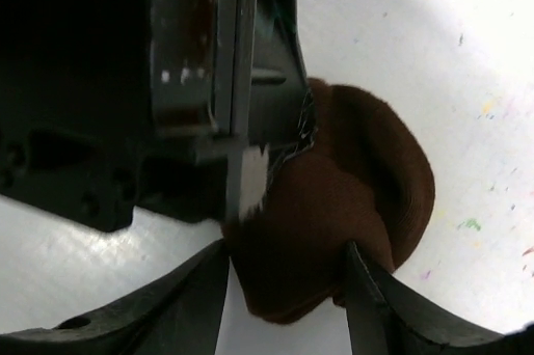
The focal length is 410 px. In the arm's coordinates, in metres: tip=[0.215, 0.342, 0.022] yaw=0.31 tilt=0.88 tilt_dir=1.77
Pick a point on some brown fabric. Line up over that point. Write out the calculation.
Brown fabric: pixel (363, 187)
Spot straight below the gripper: (283, 250)
Offset right in the picture: about 0.028 m
Offset up in the picture: about 0.022 m
Picture right, in the arm's axes = (cos(yaw), sin(yaw)) = (cos(0.31), sin(0.31)) = (0.952, 0.305)
Picture up, in the arm's axes = (-sin(yaw), cos(yaw)) = (-0.305, 0.952)
Move = offset right * picture right + offset up * picture up = 0.028 * (0.952, 0.305) + 0.022 * (-0.305, 0.952) = (0.020, 0.029) m
Target = tip + move = (0.215, 0.342) + (0.020, 0.029) = (0.235, 0.371) m
Distance to move = sqrt(0.020^2 + 0.029^2) = 0.035 m
Lined up already (within 0.02 m)? 0.035 >= 0.02, so no
